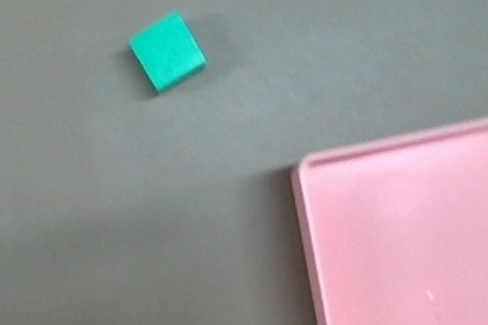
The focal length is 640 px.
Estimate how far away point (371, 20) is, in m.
0.578
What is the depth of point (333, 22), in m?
0.578
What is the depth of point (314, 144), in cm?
59.6
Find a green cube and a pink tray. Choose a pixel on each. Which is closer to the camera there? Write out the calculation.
Green cube: at (167, 48), depth ≈ 53.5 cm
Pink tray: at (464, 249), depth ≈ 61.0 cm
Comparison: 53.5 < 61.0
Answer: green cube
